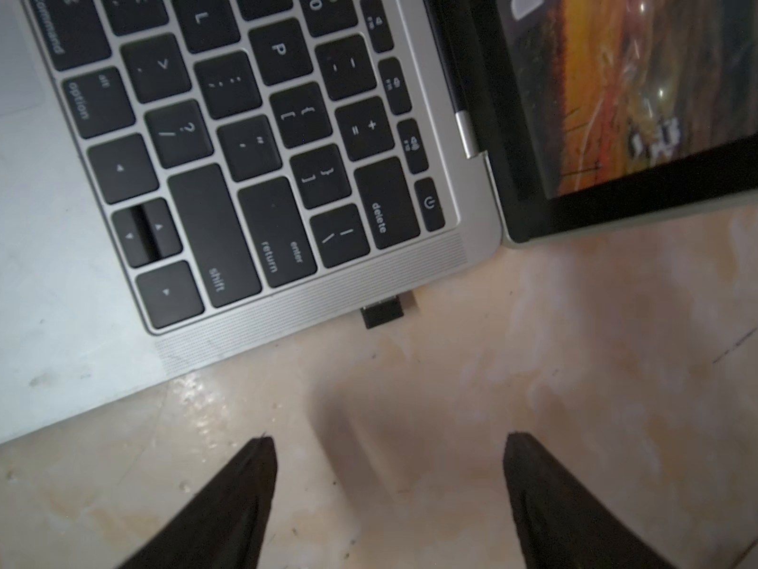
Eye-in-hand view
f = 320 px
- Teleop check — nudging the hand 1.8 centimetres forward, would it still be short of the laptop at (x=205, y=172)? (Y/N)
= Y
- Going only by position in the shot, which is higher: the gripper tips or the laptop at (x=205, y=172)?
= the laptop at (x=205, y=172)
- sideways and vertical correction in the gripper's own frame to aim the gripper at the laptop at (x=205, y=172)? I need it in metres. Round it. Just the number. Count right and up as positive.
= (-0.06, 0.07)
